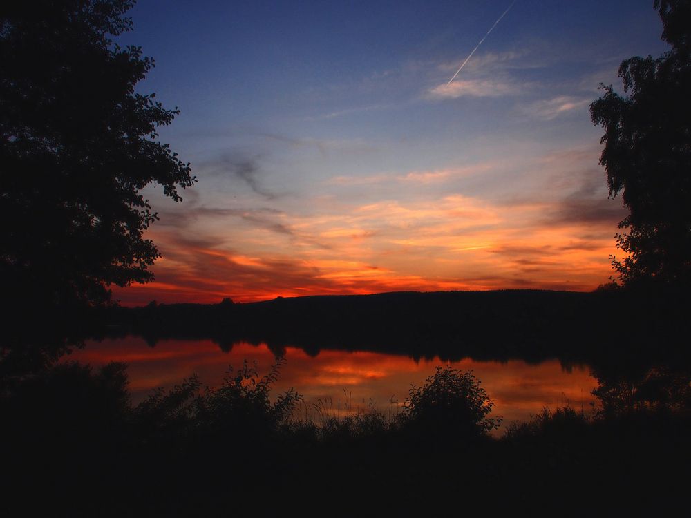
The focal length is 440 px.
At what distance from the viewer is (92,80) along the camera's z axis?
9.62 m

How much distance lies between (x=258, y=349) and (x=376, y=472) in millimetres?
56893

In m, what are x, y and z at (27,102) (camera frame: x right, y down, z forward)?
(-6.75, -3.32, 9.28)

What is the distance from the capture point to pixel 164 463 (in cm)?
1007

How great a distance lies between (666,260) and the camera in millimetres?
14078

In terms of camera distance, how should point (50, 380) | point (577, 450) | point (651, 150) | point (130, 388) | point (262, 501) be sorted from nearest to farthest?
point (262, 501) < point (577, 450) < point (651, 150) < point (50, 380) < point (130, 388)

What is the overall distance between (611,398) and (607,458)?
7.88 meters

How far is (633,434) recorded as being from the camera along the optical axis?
10812 millimetres

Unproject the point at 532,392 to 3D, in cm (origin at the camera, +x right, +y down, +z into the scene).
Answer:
(1221, 873, 2859)

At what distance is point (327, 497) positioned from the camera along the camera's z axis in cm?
805

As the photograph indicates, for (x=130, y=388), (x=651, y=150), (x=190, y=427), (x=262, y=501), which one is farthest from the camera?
(x=130, y=388)

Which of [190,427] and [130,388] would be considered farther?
[130,388]

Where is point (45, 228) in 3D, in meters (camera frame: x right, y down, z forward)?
(-6.38, -0.64, 9.33)

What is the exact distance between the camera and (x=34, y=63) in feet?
30.2

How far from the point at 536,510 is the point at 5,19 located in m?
14.3

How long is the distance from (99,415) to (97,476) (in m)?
3.89

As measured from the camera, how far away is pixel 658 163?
1391cm

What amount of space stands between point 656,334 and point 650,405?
2.46 m

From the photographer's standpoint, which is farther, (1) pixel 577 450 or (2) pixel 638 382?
(2) pixel 638 382

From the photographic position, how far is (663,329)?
1486cm

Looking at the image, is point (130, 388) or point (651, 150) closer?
point (651, 150)

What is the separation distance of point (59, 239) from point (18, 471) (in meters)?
5.02

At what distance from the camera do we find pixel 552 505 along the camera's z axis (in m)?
7.41
